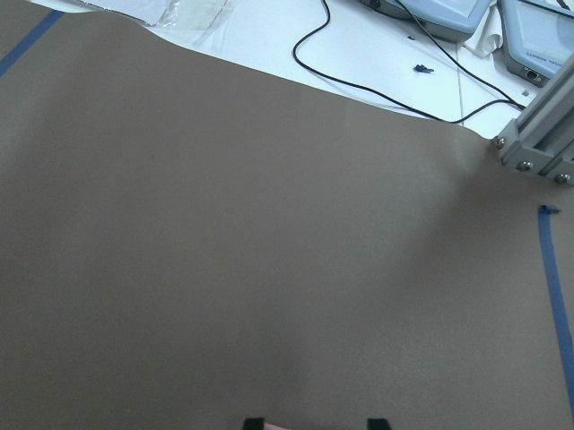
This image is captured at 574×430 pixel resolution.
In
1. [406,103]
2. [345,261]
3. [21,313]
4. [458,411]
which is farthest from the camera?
[406,103]

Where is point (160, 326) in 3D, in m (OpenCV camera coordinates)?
(-0.063, 0.054, 0.208)

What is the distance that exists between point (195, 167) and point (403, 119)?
0.578ft

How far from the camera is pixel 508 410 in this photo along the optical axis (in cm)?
22.3

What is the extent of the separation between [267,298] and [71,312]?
0.098 meters

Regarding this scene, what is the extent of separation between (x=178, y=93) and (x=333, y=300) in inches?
7.21

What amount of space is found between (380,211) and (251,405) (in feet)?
0.484

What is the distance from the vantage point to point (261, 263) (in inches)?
9.40

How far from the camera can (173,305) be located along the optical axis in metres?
0.215

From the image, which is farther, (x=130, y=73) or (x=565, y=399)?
(x=130, y=73)

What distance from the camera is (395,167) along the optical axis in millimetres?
307

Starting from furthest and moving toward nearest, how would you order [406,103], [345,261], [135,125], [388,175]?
[406,103] → [388,175] → [135,125] → [345,261]

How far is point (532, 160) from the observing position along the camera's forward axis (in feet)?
1.053

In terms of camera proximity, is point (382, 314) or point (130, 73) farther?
point (130, 73)

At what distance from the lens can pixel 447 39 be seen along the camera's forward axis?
0.604 meters

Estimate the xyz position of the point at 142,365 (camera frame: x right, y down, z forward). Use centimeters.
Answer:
(-6.8, 7.0, 19.6)

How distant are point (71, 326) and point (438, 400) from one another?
18.8cm

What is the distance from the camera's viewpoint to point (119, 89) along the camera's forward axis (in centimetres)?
29.0

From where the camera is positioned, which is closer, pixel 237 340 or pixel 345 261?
pixel 237 340

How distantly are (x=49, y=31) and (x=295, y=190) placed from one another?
0.221 metres

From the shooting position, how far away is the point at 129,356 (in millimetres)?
197

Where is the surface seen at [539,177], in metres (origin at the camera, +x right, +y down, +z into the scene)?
(0.203, -0.032, 0.335)

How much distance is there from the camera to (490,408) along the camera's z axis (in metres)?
0.221
